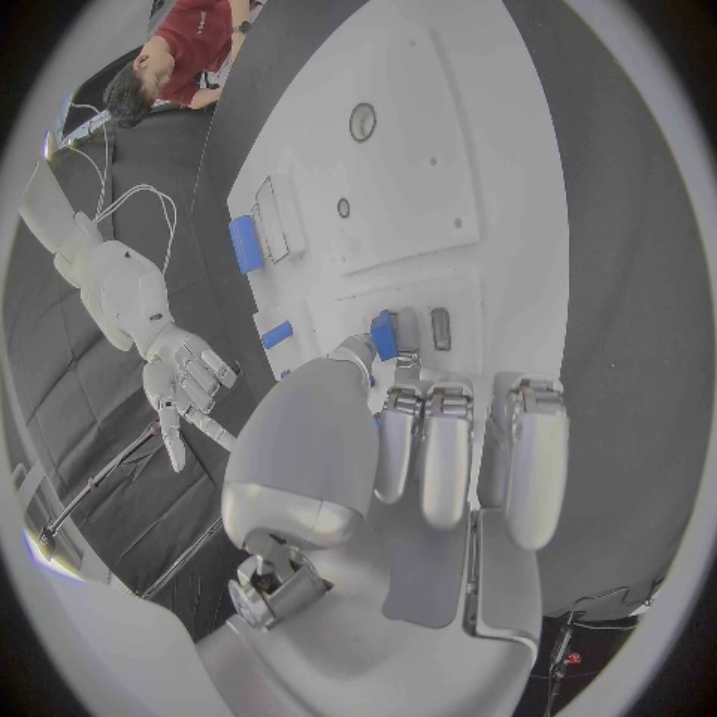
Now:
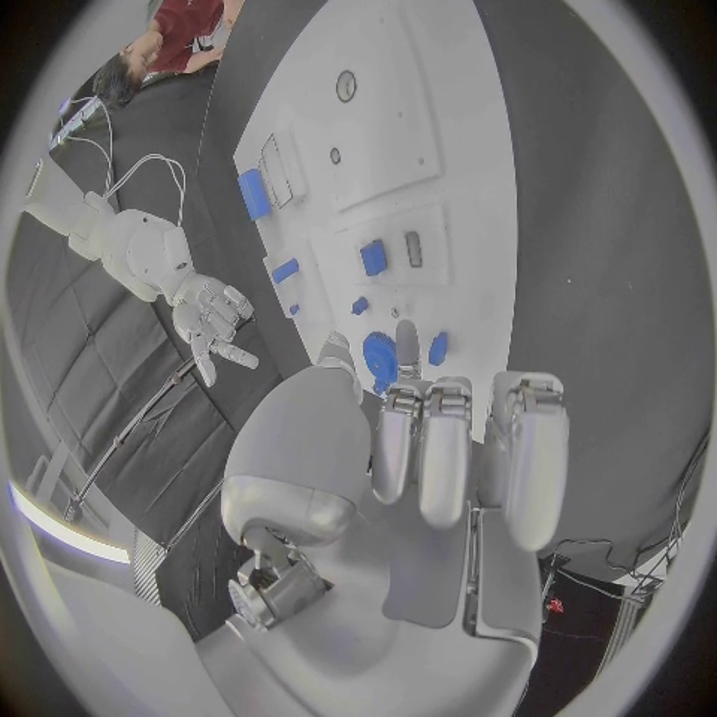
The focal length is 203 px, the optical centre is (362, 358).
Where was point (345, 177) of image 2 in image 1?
[355, 234]
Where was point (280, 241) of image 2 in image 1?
[273, 299]
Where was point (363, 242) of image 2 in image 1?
[374, 314]
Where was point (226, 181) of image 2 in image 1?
[218, 225]
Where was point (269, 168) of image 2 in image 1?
[264, 216]
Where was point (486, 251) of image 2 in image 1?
[526, 334]
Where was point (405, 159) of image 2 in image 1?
[437, 218]
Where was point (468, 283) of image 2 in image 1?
[502, 368]
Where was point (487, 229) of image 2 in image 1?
[530, 308]
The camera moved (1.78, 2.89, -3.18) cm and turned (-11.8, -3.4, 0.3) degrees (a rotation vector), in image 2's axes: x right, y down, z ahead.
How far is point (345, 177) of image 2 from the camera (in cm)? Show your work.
Match in image 1: (355, 234)
Lens distortion: too large to triangulate
Depth by eye: about 15.3 cm
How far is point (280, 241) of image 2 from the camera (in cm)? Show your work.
Match in image 1: (273, 299)
Lens distortion: too large to triangulate
Depth by eye: about 29.1 cm
